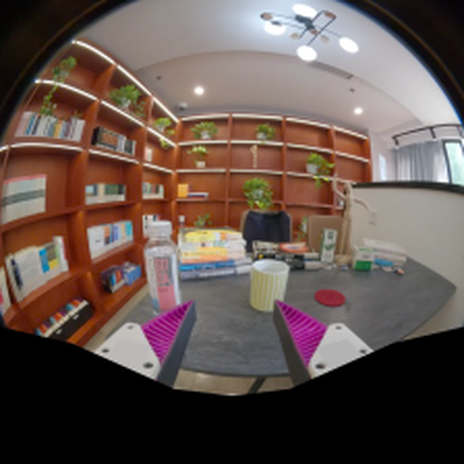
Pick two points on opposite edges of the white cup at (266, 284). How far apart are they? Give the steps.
True size ~ 6.8 cm
Edge pixels: (251, 282), (284, 288)
Apparent size = sqrt((284 - 251)**2 + (288 - 282)**2) = 34 px
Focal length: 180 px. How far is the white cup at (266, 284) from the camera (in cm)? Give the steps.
Depth = focal length * true size / apparent size = 180 * 6.8 / 34 = 36.0 cm
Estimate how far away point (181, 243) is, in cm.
56.0
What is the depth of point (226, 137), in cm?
249.1
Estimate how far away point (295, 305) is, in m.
0.37
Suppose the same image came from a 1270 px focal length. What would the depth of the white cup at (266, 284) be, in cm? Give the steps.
Depth = focal length * true size / apparent size = 1270 * 6.8 / 34 = 254.0 cm
